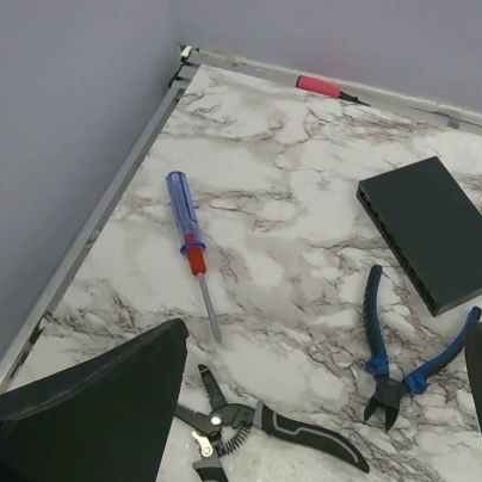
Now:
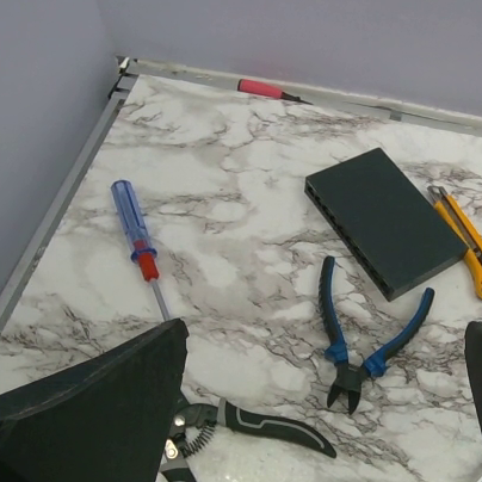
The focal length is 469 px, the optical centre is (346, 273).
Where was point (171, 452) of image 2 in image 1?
[206, 450]
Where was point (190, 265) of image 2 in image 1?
[237, 262]
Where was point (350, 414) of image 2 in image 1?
[386, 430]
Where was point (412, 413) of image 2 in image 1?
[449, 435]
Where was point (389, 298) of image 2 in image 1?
[434, 314]
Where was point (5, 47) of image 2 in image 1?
[78, 34]
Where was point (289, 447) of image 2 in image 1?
[322, 457]
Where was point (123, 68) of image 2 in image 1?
[185, 57]
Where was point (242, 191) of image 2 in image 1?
[294, 190]
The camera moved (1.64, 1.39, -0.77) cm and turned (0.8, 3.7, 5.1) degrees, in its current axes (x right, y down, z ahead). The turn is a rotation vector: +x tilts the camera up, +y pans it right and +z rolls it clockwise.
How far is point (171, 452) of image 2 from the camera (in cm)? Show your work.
In image 1: (206, 450)
Lens distortion: small
Without the rotation = (206, 450) rotated by (-0.8, -3.7, -5.1) degrees = (189, 475)
Parallax in y = 475 - 452 = 23 px
Pixels from centre = 475 - 273 = 202 px
Depth = (focal length * move down - pixels from centre * move ahead) / parallax = (469 * 1.39 - 202 * (-0.77)) / 23 = (651.91 - (-155.54)) / 23 = 807.45 / 23 = 35.1 cm
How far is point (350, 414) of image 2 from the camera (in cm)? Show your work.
In image 1: (386, 430)
Lens distortion: small
Without the rotation = (386, 430) rotated by (-0.8, -3.7, -5.1) degrees = (370, 434)
Parallax in x = 370 - 350 = 20 px
Pixels from centre = 370 - 346 = 24 px
Depth = (focal length * move right - pixels from centre * move ahead) / parallax = (469 * 1.64 - 24 * (-0.77)) / 20 = (769.16 - (-18.48)) / 20 = 787.64 / 20 = 39.4 cm
